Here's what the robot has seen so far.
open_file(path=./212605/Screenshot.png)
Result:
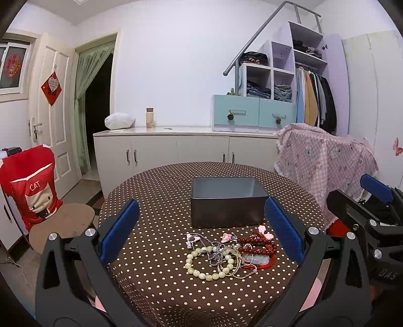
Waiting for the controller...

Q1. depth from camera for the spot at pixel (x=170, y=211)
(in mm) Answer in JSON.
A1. {"answer_mm": 316}

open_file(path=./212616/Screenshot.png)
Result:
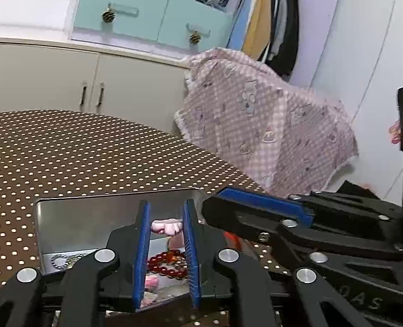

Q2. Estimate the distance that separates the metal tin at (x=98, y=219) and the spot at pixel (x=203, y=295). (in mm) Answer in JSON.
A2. {"answer_mm": 139}

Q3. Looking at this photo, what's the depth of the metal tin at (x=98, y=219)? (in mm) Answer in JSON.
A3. {"answer_mm": 182}

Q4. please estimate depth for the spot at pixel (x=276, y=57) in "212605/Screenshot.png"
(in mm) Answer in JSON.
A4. {"answer_mm": 1213}

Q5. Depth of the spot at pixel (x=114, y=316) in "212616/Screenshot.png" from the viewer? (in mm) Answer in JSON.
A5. {"answer_mm": 100}

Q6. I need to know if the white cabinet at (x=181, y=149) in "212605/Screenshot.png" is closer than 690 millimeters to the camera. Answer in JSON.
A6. {"answer": false}

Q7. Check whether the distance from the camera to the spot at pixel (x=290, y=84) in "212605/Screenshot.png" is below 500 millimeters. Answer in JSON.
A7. {"answer": false}

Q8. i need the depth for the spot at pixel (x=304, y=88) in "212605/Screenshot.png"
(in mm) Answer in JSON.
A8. {"answer_mm": 1034}

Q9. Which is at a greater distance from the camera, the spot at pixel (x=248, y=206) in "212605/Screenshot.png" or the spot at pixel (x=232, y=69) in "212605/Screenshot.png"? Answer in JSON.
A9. {"answer": "spot at pixel (x=232, y=69) in \"212605/Screenshot.png\""}

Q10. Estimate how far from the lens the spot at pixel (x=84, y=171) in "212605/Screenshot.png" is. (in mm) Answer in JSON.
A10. {"answer_mm": 1953}

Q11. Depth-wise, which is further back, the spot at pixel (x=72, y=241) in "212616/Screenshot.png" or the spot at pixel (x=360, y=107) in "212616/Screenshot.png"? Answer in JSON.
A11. {"answer": "spot at pixel (x=360, y=107) in \"212616/Screenshot.png\""}

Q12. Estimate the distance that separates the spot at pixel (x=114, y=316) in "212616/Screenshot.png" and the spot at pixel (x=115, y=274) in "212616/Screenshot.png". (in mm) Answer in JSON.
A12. {"answer_mm": 49}

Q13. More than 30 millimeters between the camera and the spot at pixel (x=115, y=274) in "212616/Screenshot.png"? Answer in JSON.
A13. {"answer": true}

